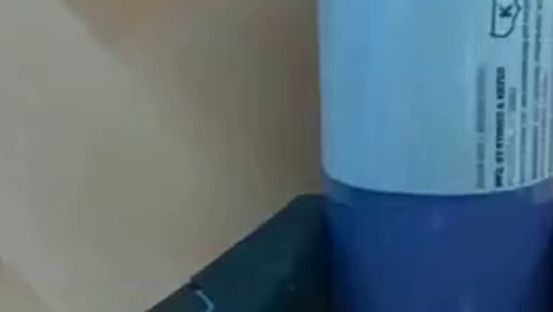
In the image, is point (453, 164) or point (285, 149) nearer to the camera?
point (453, 164)

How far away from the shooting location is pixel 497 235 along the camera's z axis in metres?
0.083

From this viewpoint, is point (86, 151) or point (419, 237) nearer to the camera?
point (419, 237)

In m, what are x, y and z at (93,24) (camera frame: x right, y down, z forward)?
(-0.030, -0.022, 0.118)

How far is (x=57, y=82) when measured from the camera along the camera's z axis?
122 millimetres

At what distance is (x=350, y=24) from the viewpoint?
0.084 metres

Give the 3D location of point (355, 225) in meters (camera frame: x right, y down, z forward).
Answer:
(0.010, 0.009, 0.089)

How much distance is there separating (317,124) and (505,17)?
0.044m

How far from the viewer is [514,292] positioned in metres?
0.085

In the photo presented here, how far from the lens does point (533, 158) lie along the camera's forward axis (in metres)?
0.084

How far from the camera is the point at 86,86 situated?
0.121 meters

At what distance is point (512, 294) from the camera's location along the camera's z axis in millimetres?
85

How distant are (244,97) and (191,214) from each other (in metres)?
0.023

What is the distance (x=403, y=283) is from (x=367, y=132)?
0.064ft

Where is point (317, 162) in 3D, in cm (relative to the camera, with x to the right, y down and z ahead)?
(0.7, 0.1, 11.6)

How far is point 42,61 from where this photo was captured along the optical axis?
122 millimetres

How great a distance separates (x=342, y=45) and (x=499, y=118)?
0.022 meters

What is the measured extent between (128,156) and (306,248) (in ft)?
0.154

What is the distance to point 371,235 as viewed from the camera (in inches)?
3.43

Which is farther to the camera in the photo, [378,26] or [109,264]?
[109,264]
